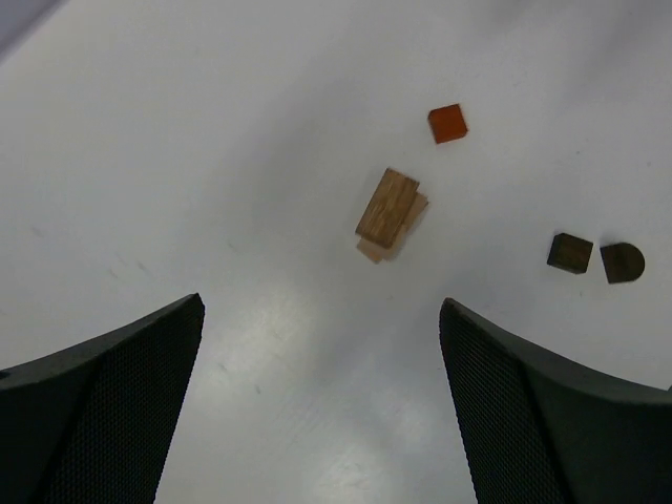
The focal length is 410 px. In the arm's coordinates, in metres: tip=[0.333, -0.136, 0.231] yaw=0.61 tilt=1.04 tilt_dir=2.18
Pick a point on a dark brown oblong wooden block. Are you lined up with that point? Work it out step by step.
Dark brown oblong wooden block: at (622, 257)
Where the gripper would land if lowered vertically: (328, 313)
Error right in the picture ≈ 0.257 m
Error up in the picture ≈ 0.048 m
Picture right, in the arm's axes = (cos(yaw), sin(yaw)) = (cos(0.61), sin(0.61)) = (0.820, 0.573)
Picture up, in the arm's axes = (-sin(yaw), cos(yaw)) = (-0.573, 0.820)
Move = error right × picture right + error up × picture up = 0.257 × (0.820, 0.573) + 0.048 × (-0.573, 0.820) = (0.183, 0.187) m
New position = tip + move = (0.333, -0.136) + (0.183, 0.187) = (0.516, 0.051) m
Length of the move = √(0.183² + 0.187²) = 0.262 m
Lined up (within 0.02 m)? 0.262 ≥ 0.02, so no
